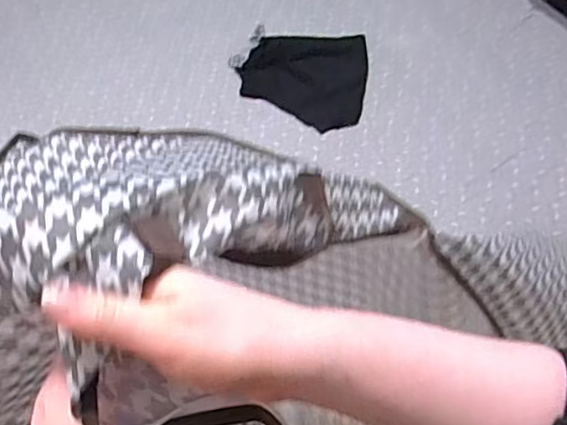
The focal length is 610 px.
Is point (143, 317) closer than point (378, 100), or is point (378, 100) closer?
point (143, 317)

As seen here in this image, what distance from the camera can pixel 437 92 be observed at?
4.375 ft

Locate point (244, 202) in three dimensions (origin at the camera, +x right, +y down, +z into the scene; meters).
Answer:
(-0.022, -0.006, 0.334)

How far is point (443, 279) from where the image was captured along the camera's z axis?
1.680ft

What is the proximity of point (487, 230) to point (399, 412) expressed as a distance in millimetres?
928

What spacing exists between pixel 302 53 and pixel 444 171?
41.5 centimetres

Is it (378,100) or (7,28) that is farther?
(7,28)

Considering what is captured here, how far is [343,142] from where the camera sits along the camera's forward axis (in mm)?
1270

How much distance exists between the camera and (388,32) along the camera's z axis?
1443 millimetres

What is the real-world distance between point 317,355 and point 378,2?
137.9cm

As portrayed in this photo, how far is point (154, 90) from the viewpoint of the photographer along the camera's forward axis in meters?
1.40

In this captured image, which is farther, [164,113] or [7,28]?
[7,28]

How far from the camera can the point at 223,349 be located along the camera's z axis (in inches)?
10.51

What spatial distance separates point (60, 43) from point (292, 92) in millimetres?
600

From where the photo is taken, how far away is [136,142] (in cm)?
60.5

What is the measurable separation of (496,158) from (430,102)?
19.6 centimetres

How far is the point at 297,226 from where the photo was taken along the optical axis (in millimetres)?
390

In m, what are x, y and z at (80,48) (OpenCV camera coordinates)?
(-0.488, -0.397, 1.475)

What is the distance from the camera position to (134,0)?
156.7 centimetres

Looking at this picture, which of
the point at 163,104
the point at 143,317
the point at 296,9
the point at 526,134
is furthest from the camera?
the point at 296,9

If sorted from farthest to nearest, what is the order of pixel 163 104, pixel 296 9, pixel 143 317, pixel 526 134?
pixel 296 9, pixel 163 104, pixel 526 134, pixel 143 317

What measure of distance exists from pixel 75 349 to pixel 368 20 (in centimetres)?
132.8

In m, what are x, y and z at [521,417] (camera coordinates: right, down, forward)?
(0.105, 0.091, 0.269)
